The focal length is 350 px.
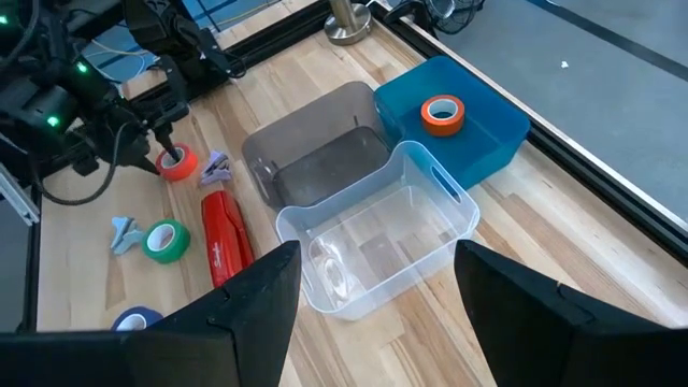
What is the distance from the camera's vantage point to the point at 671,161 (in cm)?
130.3

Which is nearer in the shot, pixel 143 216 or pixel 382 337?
pixel 382 337

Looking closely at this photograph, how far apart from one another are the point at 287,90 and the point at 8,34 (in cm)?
37.5

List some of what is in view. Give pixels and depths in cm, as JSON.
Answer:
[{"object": "red roll", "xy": [180, 165], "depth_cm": 57.3}]

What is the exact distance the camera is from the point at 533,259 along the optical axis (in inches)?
15.54

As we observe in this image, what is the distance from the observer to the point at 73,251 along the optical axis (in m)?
0.552

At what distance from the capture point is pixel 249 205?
1.721 feet

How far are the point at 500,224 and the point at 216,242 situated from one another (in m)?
0.352

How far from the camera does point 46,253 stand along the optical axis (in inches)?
22.08

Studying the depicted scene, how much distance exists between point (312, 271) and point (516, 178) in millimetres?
292

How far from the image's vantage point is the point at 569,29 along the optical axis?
70.13 inches

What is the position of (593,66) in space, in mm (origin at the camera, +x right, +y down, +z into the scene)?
(1148, -600, 1620)

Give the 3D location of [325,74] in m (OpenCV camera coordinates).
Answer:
(-0.048, -0.222, 0.649)

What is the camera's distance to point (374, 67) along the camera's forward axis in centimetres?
63.0

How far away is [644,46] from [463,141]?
5.785ft

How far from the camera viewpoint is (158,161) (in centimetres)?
58.6

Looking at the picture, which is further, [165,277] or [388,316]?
[165,277]

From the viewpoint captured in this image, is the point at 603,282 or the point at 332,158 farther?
the point at 332,158
